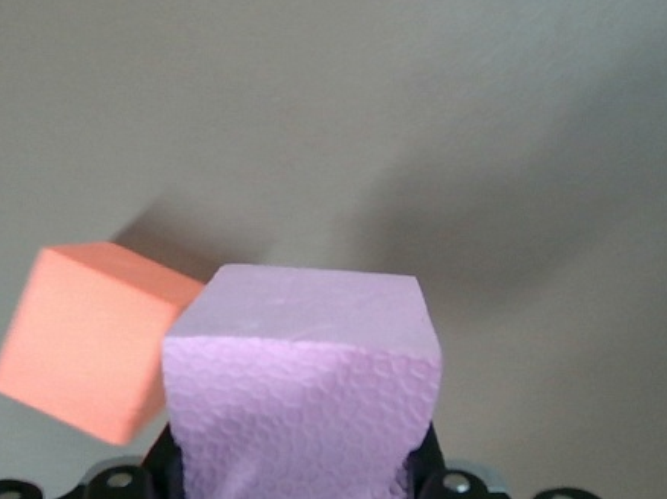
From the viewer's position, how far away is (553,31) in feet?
0.880

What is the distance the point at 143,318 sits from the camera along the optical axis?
0.769ft

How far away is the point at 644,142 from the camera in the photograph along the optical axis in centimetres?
27.0

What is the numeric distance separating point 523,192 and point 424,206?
0.047 metres

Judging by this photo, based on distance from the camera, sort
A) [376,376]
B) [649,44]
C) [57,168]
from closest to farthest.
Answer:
[376,376], [649,44], [57,168]

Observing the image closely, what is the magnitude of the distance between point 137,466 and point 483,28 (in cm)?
23.7

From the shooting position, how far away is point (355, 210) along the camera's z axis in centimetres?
28.2

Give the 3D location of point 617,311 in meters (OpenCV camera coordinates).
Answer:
(0.134, 0.029, 0.277)

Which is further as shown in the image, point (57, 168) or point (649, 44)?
point (57, 168)

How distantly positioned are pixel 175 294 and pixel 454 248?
0.423 ft

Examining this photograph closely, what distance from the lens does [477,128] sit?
10.81 inches

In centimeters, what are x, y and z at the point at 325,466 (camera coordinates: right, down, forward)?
(-0.2, 5.0, 13.7)

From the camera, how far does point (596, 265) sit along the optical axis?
10.86 inches

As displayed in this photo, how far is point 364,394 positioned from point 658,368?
210 mm

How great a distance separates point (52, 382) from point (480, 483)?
0.187 m

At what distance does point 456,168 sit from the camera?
277 mm

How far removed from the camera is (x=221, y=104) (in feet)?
0.925

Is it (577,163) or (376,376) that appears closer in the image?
(376,376)

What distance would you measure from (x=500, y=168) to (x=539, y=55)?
5.5 centimetres

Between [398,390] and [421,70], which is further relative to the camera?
[421,70]

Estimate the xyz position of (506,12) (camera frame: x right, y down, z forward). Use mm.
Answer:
(81, -111, 269)

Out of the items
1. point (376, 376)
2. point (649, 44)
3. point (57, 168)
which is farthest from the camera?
point (57, 168)

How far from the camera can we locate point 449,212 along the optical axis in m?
0.279
